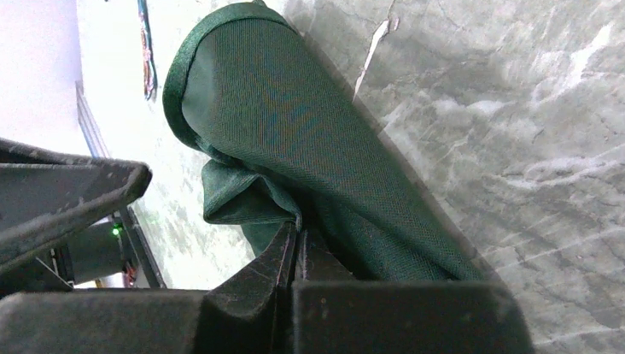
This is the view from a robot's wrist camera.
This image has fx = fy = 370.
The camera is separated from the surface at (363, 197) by 10.6 cm.
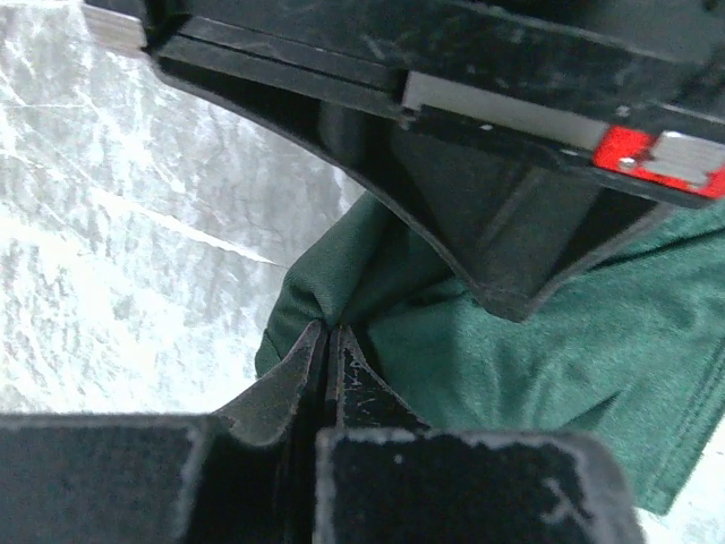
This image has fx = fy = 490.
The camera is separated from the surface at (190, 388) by 21.9 cm.
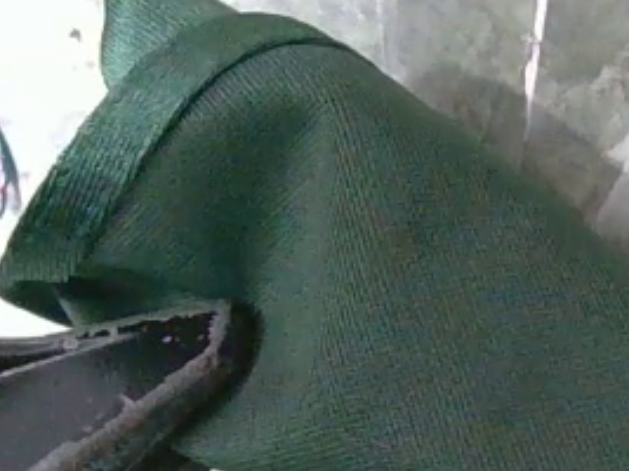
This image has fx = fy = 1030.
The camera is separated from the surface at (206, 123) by 13.4 cm.
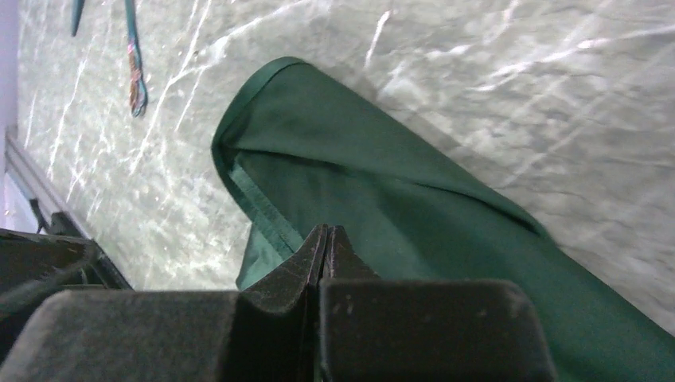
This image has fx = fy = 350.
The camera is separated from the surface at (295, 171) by 19.2 cm.
